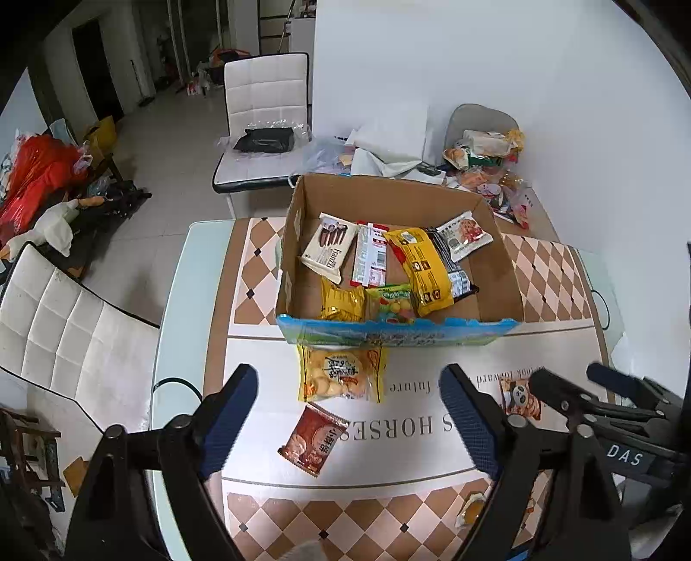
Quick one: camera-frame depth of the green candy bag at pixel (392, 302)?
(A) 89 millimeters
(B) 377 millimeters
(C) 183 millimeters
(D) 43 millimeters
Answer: (B) 377 millimeters
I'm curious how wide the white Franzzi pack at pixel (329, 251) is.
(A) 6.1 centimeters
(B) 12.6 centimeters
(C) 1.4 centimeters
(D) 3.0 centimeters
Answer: (A) 6.1 centimeters
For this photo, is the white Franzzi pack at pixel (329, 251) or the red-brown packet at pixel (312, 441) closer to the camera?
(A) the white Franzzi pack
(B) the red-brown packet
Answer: (B) the red-brown packet
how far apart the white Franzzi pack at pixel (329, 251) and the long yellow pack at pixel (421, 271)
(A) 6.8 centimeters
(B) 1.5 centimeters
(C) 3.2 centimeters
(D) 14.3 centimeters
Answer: (D) 14.3 centimeters
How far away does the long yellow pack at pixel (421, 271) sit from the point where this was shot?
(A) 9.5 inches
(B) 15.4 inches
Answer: (B) 15.4 inches
